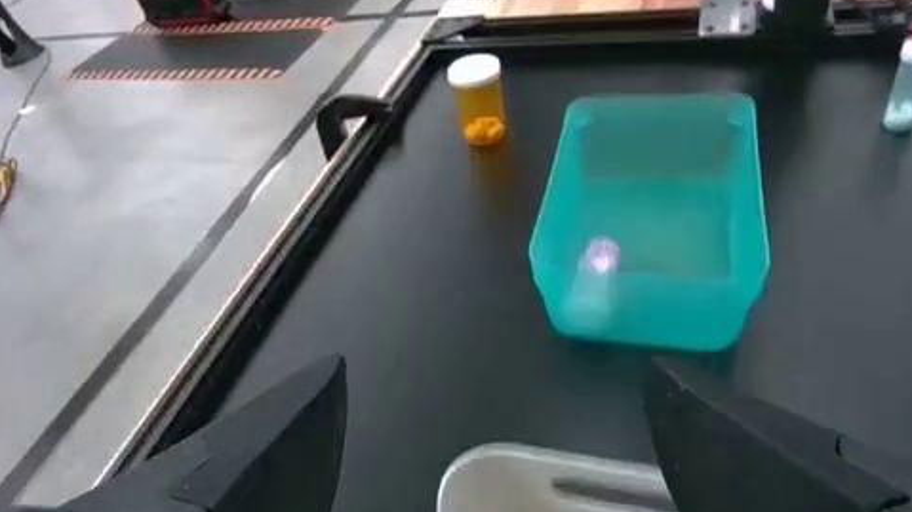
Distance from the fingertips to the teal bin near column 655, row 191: fifteen inches.
